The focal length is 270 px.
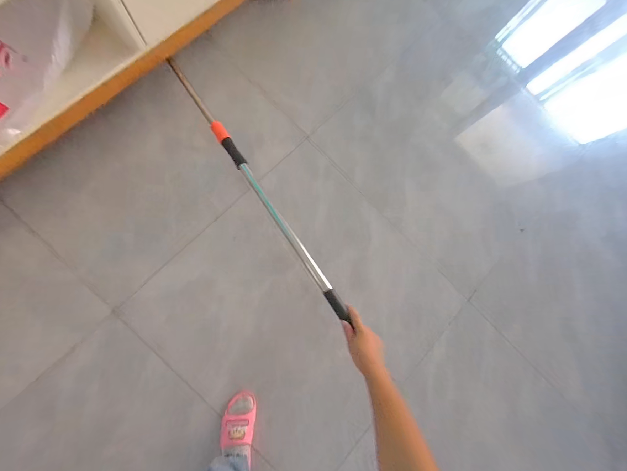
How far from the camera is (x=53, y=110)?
696mm

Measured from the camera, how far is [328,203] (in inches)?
35.65

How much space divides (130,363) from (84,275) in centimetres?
29.1

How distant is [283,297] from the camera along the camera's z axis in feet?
2.808

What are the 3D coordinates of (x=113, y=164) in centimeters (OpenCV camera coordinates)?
(-61.5, -21.8, 82.6)

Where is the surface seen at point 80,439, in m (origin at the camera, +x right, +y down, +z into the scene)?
(-0.664, 0.581, 0.766)

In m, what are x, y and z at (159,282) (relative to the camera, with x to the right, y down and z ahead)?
(-0.468, 0.142, 0.814)

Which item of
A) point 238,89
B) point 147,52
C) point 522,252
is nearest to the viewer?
point 147,52

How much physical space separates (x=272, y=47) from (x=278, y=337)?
3.378 ft

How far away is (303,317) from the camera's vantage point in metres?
0.860

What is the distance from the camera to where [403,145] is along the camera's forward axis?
89.7 centimetres

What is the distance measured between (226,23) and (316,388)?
131.1cm

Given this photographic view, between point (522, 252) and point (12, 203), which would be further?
point (522, 252)

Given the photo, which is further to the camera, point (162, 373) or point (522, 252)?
point (522, 252)

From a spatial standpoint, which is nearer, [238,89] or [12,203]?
[12,203]

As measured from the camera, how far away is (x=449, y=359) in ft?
3.172

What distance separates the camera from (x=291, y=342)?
2.815 ft

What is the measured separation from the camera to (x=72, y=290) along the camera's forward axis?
77.2 centimetres

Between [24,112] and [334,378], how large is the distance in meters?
1.084

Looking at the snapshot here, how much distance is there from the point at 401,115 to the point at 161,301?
3.273 feet

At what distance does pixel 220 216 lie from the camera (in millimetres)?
866

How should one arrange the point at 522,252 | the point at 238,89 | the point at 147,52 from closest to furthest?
the point at 147,52, the point at 238,89, the point at 522,252

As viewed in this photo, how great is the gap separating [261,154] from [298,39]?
0.467 metres
